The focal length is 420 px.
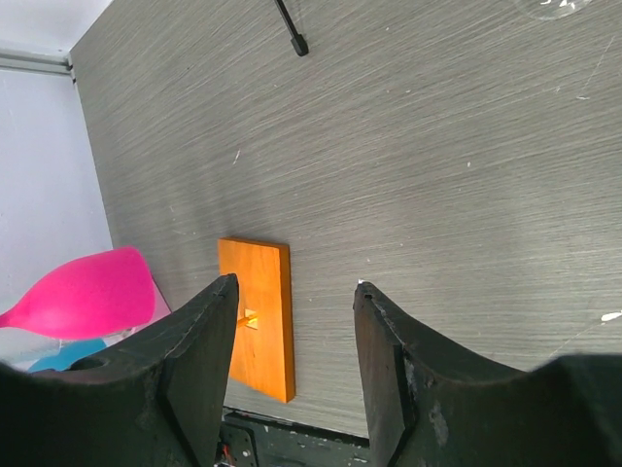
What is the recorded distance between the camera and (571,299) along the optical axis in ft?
1.125

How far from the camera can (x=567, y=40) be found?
317 mm

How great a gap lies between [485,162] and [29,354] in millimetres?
850

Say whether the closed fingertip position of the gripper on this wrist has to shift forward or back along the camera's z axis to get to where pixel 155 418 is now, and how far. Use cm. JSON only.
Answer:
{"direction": "back", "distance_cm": 8.5}

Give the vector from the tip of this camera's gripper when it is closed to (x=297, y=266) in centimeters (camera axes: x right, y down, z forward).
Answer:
(-1.1, 2.4, 38.0)

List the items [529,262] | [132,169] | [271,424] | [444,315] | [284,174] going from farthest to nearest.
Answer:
1. [132,169]
2. [271,424]
3. [284,174]
4. [444,315]
5. [529,262]

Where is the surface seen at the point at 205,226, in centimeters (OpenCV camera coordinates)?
(-16.2, -1.1, 63.9)

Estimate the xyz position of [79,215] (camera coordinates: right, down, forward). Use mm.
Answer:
(-499, -39, 889)

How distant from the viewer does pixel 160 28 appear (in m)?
0.629

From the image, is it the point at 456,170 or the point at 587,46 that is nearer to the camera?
the point at 587,46

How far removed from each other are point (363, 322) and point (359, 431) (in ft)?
1.484

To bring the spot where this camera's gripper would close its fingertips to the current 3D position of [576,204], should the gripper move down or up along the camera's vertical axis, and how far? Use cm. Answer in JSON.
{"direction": "up", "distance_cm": 4.0}

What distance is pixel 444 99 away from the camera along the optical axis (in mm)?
381

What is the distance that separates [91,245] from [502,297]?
2.737 feet

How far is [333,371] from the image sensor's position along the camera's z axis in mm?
521

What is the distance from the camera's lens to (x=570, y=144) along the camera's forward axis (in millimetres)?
326

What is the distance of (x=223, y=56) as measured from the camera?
554mm

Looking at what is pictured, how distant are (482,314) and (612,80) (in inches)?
8.39

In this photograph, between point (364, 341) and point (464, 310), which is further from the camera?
point (464, 310)

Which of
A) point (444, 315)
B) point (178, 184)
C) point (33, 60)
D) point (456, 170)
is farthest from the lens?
point (33, 60)

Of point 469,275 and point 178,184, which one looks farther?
point 178,184

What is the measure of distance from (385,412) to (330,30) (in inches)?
17.17

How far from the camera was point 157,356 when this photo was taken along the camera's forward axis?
75mm

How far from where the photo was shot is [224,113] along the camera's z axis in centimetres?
57.0

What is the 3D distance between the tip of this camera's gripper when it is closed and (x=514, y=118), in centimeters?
28.7

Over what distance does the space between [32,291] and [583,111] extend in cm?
47.9

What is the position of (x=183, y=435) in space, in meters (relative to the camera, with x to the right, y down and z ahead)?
(-0.024, 0.038, 0.078)
